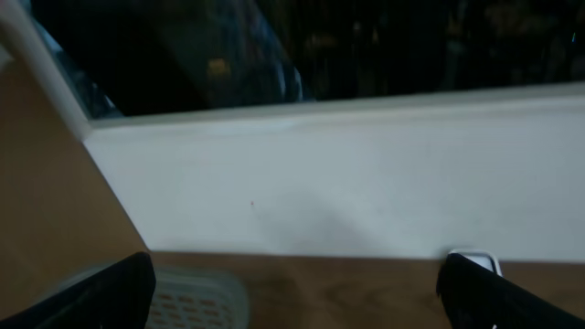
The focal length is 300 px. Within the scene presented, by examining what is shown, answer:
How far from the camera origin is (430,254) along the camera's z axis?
66.5 cm

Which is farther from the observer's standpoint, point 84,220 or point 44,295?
point 84,220

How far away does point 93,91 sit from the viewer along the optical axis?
2.053 feet

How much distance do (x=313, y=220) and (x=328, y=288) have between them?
153 mm

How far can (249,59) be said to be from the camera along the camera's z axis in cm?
54.1

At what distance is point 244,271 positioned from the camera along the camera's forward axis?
72.8cm

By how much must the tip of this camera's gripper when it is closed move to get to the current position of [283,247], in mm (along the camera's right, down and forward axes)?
(-28, 170, 641)

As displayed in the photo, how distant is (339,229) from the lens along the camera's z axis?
26.42 inches

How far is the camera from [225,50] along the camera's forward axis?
538 millimetres

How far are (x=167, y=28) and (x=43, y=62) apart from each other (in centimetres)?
24.7

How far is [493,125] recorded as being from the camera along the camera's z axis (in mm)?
486

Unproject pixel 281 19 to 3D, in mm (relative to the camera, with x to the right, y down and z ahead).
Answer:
(-24, -244, 497)

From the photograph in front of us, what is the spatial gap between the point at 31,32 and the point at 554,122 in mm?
906

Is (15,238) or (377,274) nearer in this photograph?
(15,238)

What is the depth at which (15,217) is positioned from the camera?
20.01 inches

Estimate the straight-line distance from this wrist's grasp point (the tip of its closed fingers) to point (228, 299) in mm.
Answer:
320

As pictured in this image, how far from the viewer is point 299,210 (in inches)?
26.02

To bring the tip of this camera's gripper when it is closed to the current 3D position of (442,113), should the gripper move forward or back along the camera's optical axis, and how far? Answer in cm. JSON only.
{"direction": "forward", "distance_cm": 40.0}

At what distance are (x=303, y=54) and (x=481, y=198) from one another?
1.407ft

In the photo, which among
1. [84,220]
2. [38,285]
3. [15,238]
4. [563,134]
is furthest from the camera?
[84,220]

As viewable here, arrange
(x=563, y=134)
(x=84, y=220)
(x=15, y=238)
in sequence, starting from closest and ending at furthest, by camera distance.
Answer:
1. (x=563, y=134)
2. (x=15, y=238)
3. (x=84, y=220)

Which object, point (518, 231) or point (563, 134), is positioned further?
point (518, 231)

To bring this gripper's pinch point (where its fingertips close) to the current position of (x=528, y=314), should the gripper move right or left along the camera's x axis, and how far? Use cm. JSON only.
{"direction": "right", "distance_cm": 4.8}

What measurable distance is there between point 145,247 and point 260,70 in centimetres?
60.0

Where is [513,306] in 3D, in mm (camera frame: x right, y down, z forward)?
(47, 30, 63)

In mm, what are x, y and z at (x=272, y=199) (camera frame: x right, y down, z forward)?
(-50, 77, 656)

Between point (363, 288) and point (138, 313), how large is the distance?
63.2 centimetres
